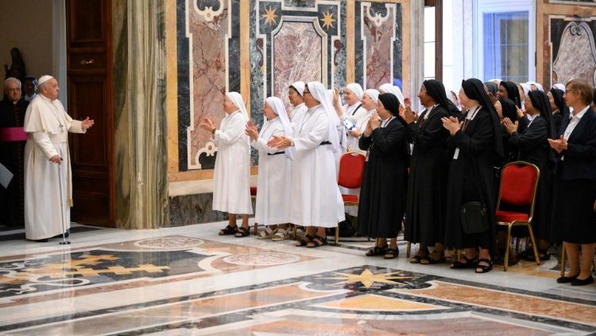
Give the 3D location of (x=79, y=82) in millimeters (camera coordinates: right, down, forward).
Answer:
(-2642, -1031, 11469)

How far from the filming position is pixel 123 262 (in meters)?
8.76

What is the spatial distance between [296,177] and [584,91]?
131 inches

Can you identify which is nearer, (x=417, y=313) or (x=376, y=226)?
(x=417, y=313)

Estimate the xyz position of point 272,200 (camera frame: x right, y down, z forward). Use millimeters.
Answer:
(-275, 343, 10125)

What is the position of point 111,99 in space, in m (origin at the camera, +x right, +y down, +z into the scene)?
(-2.17, -0.79, 11.08)

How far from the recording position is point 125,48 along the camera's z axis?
10883 mm

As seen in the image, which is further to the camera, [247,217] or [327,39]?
[327,39]

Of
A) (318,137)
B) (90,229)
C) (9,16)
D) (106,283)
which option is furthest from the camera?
(9,16)

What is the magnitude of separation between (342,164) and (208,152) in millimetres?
2075

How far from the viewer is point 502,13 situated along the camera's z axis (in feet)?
54.5

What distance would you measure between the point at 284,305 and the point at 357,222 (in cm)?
242

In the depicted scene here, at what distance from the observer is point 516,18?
647 inches

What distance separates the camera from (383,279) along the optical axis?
782cm

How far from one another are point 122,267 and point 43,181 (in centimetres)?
219

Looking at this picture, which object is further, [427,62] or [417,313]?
[427,62]

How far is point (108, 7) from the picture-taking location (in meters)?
11.0

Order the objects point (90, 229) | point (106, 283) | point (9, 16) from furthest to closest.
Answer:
point (9, 16) → point (90, 229) → point (106, 283)

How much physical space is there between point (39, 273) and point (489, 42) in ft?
35.1

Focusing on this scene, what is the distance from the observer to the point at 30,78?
12.4 m

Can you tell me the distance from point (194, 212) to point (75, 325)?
5167mm

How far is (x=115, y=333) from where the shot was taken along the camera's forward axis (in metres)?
6.04

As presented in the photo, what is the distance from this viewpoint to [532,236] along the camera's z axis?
8344mm
